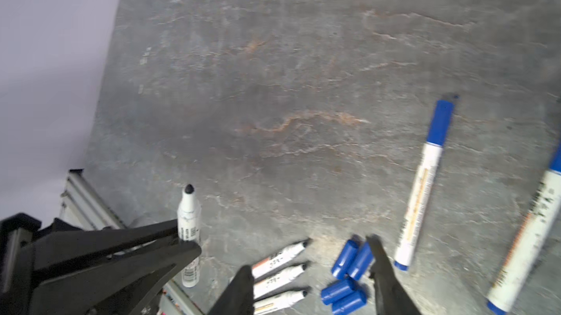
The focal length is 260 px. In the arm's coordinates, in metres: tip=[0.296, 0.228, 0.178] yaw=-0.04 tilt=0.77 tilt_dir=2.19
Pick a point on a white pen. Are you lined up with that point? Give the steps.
White pen: pixel (286, 299)
Where the gripper would land if it went straight down: (405, 208)
Error right in the picture ≈ -0.123 m
Error up in the picture ≈ -0.095 m
Picture right, in the arm's axes = (cos(yaw), sin(yaw)) = (cos(-0.04), sin(-0.04)) = (0.999, -0.040)
Picture up, in the arm's axes = (-sin(yaw), cos(yaw)) = (0.040, 0.999)
Move = error right × picture right + error up × picture up = -0.123 × (0.999, -0.040) + (-0.095) × (0.040, 0.999) = (-0.127, -0.090) m
New position = tip + move = (0.296, 0.228) + (-0.127, -0.090) = (0.169, 0.138) m
Distance to move = √((-0.127)² + (-0.090)²) = 0.156 m
Lined up (within 0.02 m)? 0.156 ≥ 0.02, so no
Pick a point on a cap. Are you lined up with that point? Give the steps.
Cap: pixel (349, 250)
Where the gripper would land if it went straight down: (405, 208)
Error right in the picture ≈ -0.051 m
Error up in the picture ≈ -0.038 m
Picture right, in the arm's axes = (cos(yaw), sin(yaw)) = (cos(-0.04), sin(-0.04)) = (0.999, -0.040)
Picture up, in the arm's axes = (-sin(yaw), cos(yaw)) = (0.040, 0.999)
Move = error right × picture right + error up × picture up = -0.051 × (0.999, -0.040) + (-0.038) × (0.040, 0.999) = (-0.052, -0.036) m
New position = tip + move = (0.296, 0.228) + (-0.052, -0.036) = (0.244, 0.192) m
Distance to move = √((-0.052)² + (-0.036)²) = 0.063 m
Lined up (within 0.02 m)? 0.063 ≥ 0.02, so no
